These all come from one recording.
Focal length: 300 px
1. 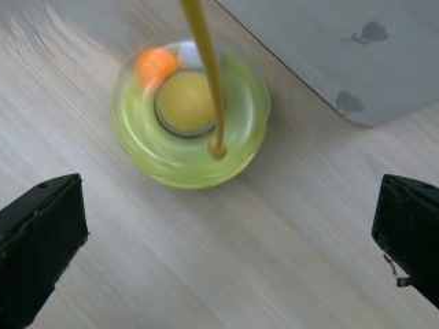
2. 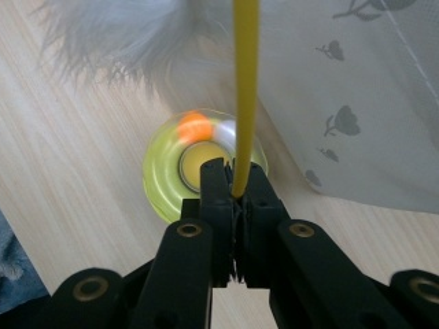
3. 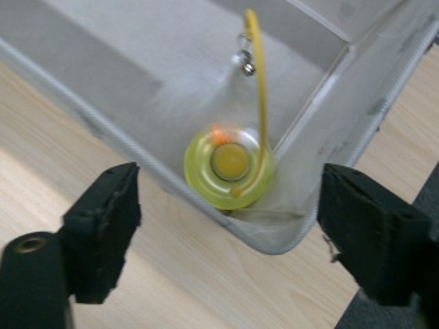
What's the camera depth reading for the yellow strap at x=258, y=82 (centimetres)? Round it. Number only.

36

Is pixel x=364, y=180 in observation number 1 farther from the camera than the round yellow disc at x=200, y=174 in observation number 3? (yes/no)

No.

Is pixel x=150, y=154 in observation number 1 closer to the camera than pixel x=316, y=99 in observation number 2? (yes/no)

Yes.

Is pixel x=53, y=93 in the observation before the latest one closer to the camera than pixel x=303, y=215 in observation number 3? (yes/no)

No.

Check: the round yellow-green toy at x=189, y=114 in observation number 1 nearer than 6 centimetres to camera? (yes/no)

No.

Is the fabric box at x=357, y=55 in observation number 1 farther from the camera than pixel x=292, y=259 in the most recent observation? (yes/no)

No.

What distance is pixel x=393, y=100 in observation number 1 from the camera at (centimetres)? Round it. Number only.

17

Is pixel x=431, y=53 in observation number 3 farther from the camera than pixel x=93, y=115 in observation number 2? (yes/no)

Yes.

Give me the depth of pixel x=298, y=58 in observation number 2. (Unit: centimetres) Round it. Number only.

19

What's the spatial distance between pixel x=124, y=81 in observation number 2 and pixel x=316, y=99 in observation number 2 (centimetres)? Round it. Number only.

18

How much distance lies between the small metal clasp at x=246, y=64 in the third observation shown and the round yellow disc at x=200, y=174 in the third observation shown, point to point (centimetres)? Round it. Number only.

15

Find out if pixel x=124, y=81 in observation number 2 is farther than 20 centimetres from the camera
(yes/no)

Yes.

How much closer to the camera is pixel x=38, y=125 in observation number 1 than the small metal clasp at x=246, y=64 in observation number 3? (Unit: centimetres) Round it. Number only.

15

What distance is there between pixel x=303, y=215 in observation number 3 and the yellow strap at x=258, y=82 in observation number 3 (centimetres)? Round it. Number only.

24

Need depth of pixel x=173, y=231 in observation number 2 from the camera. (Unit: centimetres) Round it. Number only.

7

